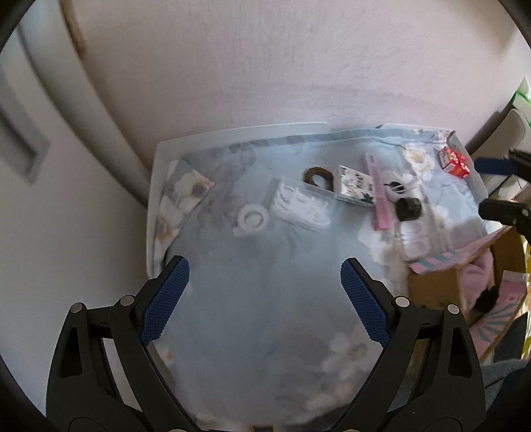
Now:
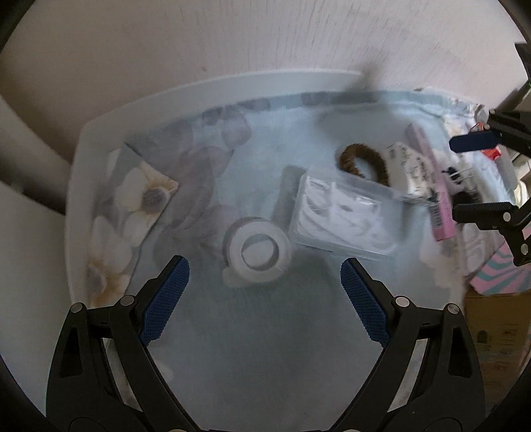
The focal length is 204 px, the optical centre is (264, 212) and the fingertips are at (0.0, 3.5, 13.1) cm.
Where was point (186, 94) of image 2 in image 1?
[221, 135]
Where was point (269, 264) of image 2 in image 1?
[257, 225]
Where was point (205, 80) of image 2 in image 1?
[232, 128]
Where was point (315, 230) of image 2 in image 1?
[283, 210]
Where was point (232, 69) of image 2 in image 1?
[247, 123]
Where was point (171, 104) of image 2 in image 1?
[212, 139]
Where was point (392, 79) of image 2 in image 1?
[353, 122]
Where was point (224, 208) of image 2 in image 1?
[237, 197]
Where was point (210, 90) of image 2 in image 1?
[234, 133]
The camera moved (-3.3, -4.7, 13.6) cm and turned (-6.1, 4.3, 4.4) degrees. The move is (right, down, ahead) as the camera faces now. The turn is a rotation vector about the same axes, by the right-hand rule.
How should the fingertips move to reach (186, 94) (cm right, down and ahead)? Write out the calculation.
Same point in image 1: (221, 135)
Lens distortion: too large to triangulate
Depth by eye ≈ 14.8 cm
Right of the camera ≈ -6.9 cm
Down from the camera ≈ -10.3 cm
Offset = (right, down, depth) - fingertips = (-6.9, -10.3, 14.8) - (0.0, 3.5, 13.1) = (-6.9, -13.8, 1.7) cm
Would the fingertips close on that exact spot? no
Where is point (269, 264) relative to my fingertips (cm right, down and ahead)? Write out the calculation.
Same point in image 1: (257, 225)
Lens distortion: small
Corrected for the turn = (257, 225) rotated by (6.1, -4.3, -4.4) degrees = (242, 204)
Shift in y = 204 - 264 = -60 px
Pixels from centre = 204 - 212 = -8 px
Depth = (focal length · move down - pixels from centre · move ahead) / shift = (204 · (-4.7) - (-8) · 13.6) / (-60) = (-958.8 - (-108.8)) / (-60) = -850 / (-60) = 14.2 cm
Right of the camera = (x - centre x) · depth / focal length = (269 - 264) · 14.2 / 204 = 0.3 cm
Down from the camera = (y - centre y) · depth / focal length = (264 - 212) · 14.2 / 204 = 3.6 cm
Offset = (right, down, depth) - fingertips = (0.3, 3.6, 14.2) - (0.0, 3.5, 13.1) = (0.3, 0.1, 1.1) cm
Would the fingertips close on that exact spot? maybe
